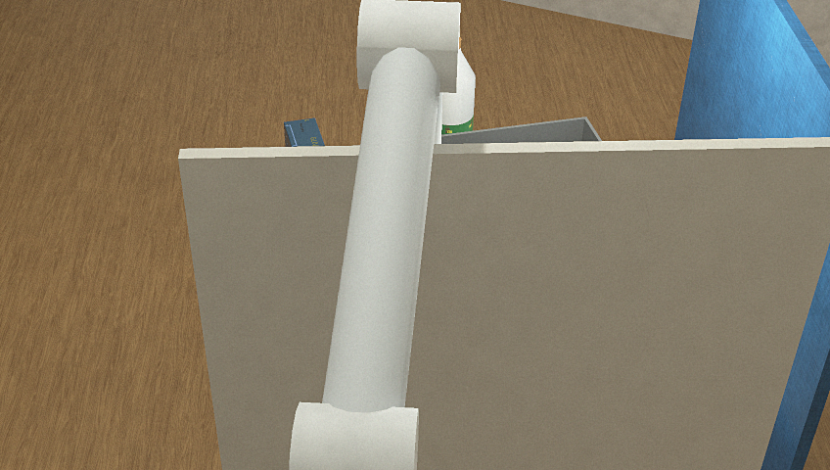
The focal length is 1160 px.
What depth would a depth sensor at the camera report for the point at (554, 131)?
2.14 meters
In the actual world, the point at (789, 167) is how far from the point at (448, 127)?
0.87 meters
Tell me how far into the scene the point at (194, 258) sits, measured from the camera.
1.42 meters
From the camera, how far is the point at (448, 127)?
2.15 meters
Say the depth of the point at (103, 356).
3.18 meters
